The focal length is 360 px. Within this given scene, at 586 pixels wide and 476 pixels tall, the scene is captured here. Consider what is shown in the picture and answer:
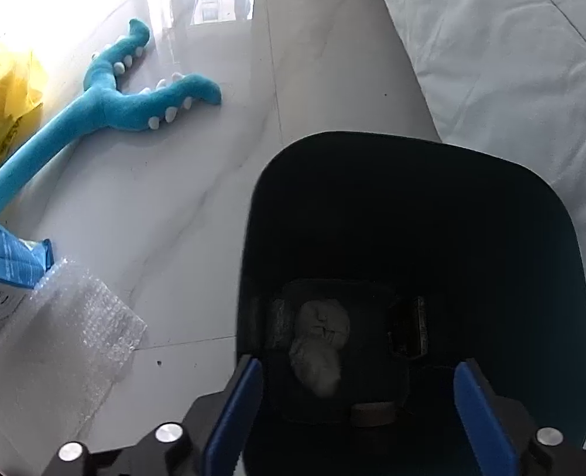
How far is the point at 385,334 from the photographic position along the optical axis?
41.3 centimetres

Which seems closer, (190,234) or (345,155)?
(345,155)

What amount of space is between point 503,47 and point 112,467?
0.334 meters

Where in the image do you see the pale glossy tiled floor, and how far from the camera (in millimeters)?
(300, 29), 614 millimeters

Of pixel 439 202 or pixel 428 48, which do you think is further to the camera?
pixel 428 48

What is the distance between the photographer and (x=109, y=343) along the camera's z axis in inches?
15.77

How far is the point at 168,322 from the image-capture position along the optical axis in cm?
42.0

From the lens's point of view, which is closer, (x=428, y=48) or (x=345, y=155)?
(x=345, y=155)

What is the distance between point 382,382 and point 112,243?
39.1cm

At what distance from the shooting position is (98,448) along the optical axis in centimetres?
35.3

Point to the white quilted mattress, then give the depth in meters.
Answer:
[564,76], 0.174 meters

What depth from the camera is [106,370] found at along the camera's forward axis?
1.275ft

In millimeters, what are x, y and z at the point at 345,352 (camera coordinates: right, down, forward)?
(60, 134, 404)

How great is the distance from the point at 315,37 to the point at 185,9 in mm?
281

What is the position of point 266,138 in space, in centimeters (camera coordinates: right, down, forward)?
(-4.3, -14.6, 51.9)

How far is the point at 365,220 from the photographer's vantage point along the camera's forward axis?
0.278 m

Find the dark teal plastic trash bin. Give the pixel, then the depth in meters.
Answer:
(546, 257), 0.217 meters

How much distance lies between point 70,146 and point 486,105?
22.30 inches

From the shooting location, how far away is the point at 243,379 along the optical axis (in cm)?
10.1

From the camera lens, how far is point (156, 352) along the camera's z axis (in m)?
0.406
